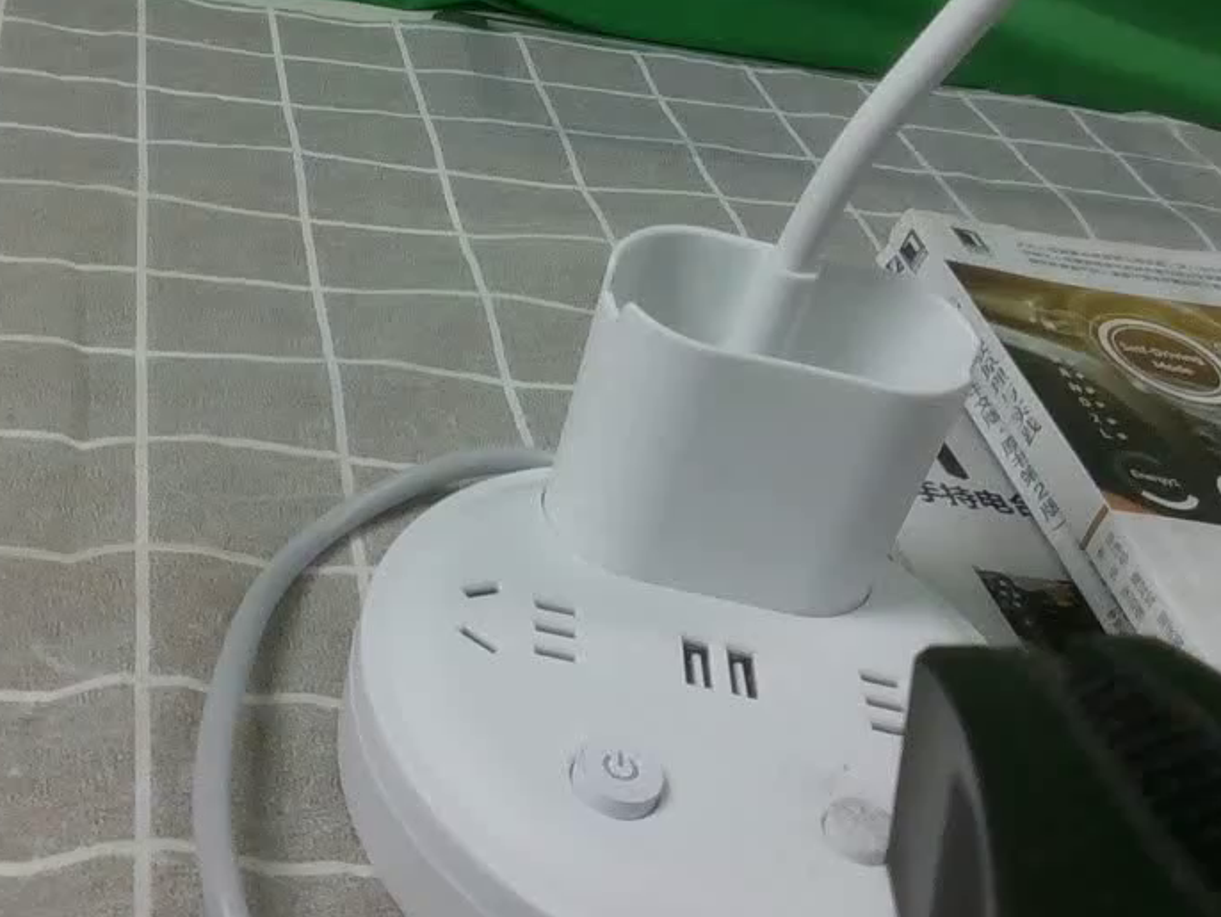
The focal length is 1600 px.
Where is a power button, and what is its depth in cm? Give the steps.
Position in the image: (618, 780)
Opposite edges: (569, 774), (665, 792)
Size in the image = sqrt((665 - 569)^2 + (792 - 774)^2) = 98 px
Real size: about 1.6 cm
Distance from the camera = focal length * real size / size in the image = 1600 * 1.6 / 98 = 26.1 cm
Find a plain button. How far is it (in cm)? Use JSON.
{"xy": [857, 825], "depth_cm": 27.5}
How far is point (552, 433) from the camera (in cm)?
41.2
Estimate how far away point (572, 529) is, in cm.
32.2
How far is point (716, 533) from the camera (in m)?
0.311
